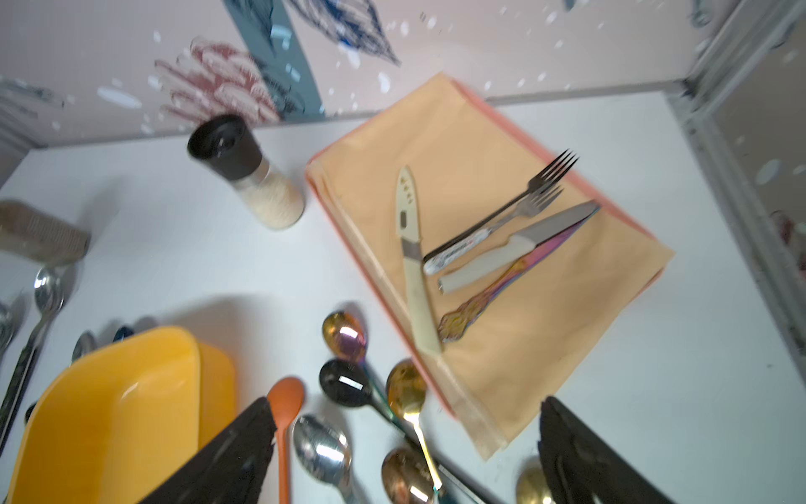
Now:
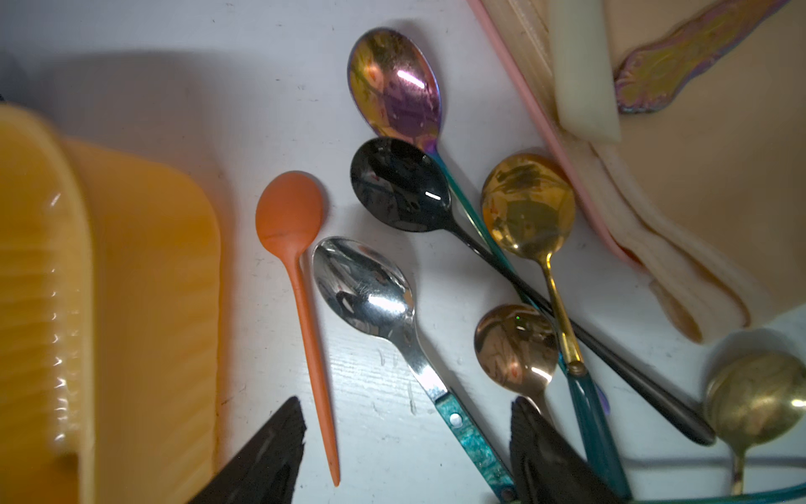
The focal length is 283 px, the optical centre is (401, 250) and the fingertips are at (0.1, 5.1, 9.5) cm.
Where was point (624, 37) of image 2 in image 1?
[440, 310]
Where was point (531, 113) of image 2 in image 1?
[404, 343]
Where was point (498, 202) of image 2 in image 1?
[399, 388]
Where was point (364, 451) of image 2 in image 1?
out of view
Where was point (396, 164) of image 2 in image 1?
[341, 372]
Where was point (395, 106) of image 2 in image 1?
[342, 345]
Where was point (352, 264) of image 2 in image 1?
[316, 431]
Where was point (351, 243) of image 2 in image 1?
[315, 417]
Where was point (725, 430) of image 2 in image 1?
out of view
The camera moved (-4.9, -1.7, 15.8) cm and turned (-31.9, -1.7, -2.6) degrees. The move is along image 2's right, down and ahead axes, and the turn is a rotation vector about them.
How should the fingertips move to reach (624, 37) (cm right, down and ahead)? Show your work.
Match in image 1: (440, 310)
Lens distortion: small
With the camera's turn undone = (440, 310) rotated by (31.9, 1.7, 2.6) degrees = (451, 149)
Parallax in x = 451 − 624 = -173 px
Pixels from centre = 451 − 401 = 50 px
Depth = (focal length × move right − pixels from centre × move ahead) / parallax = (283 × (-4.9) − 50 × 15.8) / (-173) = (-1386.7 − 790) / (-173) = -2176.7 / (-173) = 12.6 cm
Right of the camera ≈ 10.0 cm
Down from the camera ≈ -8.9 cm
Offset = (right, down, depth) − fingertips = (10.0, -8.9, 12.6) − (0.1, 5.1, 9.5) = (9.9, -14.0, 3.1) cm
Between the fingers? no
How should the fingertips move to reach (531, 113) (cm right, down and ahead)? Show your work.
Match in image 1: (404, 343)
Lens distortion: small
With the camera's turn undone = (404, 343) rotated by (31.9, 1.7, 2.6) degrees = (412, 181)
Parallax in x = 412 − 531 = -119 px
Pixels from centre = 412 − 401 = 11 px
Depth = (focal length × move right − pixels from centre × move ahead) / parallax = (283 × (-4.9) − 11 × 15.8) / (-119) = (-1386.7 − 173.8) / (-119) = -1560.5 / (-119) = 13.1 cm
Right of the camera ≈ 6.0 cm
Down from the camera ≈ -5.9 cm
Offset = (right, down, depth) − fingertips = (6.0, -5.9, 13.1) − (0.1, 5.1, 9.5) = (5.9, -11.0, 3.6) cm
Between the fingers? no
